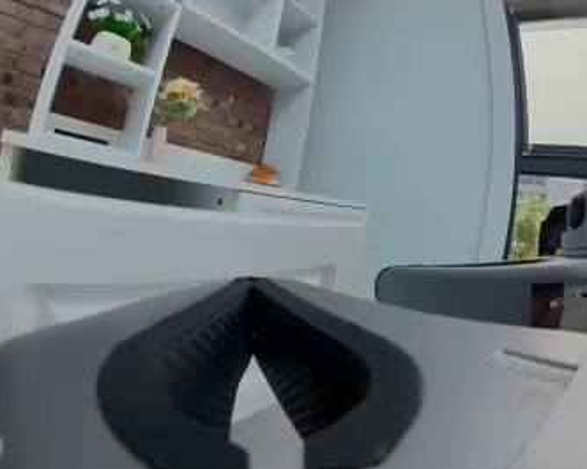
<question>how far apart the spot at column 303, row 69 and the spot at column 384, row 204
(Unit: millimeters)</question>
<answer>~747 mm.</answer>
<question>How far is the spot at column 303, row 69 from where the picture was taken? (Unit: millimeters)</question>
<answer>~1103 mm.</answer>
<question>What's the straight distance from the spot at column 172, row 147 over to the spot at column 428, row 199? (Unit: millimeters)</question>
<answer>~1094 mm.</answer>
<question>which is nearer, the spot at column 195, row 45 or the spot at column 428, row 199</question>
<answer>The spot at column 195, row 45.</answer>
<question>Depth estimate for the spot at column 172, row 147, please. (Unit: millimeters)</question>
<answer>~924 mm.</answer>
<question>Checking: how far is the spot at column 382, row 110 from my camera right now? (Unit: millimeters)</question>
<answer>~1210 mm.</answer>
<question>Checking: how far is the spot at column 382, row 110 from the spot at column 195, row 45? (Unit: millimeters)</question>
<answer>~940 mm.</answer>
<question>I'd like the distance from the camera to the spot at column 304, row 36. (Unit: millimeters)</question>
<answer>~1088 mm.</answer>
